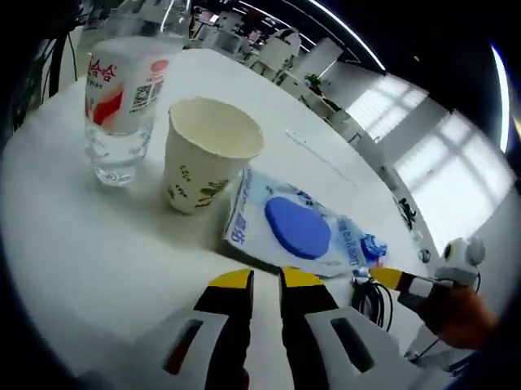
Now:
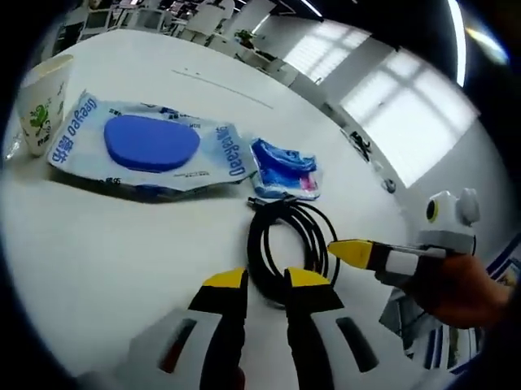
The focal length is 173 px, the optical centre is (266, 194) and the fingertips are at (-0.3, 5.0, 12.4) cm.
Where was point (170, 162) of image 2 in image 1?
[319, 253]
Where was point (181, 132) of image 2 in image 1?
[319, 223]
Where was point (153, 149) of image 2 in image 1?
[308, 240]
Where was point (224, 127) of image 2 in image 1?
[341, 219]
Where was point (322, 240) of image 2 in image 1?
[383, 308]
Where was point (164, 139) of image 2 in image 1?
[312, 230]
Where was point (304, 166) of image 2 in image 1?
[380, 252]
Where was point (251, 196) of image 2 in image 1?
[352, 276]
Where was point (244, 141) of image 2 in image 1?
[358, 237]
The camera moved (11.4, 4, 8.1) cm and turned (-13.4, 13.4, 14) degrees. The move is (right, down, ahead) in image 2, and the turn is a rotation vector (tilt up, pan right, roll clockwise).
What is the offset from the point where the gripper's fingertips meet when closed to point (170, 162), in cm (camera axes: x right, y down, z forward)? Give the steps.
Same point in image 1: (319, 253)
Lens distortion: too large to triangulate
Estimated depth ≈ 13.7 cm
Right of the camera ≈ -8.6 cm
Down from the camera ≈ -2.8 cm
Offset = (right, down, depth) − fingertips = (-8.6, -2.8, 13.7) − (-0.3, 5.0, 12.4) = (-8.3, -7.8, 1.3) cm
Is that point where the fingertips would close? no
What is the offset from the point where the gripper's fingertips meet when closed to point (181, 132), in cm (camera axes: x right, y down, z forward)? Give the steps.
Same point in image 1: (319, 223)
Lens distortion: too large to triangulate
Estimated depth ≈ 16.5 cm
Right of the camera ≈ -9.4 cm
Down from the camera ≈ -6.8 cm
Offset = (right, down, depth) − fingertips = (-9.4, -6.8, 16.5) − (-0.3, 5.0, 12.4) = (-9.1, -11.8, 4.1) cm
Is that point where the fingertips would close? no
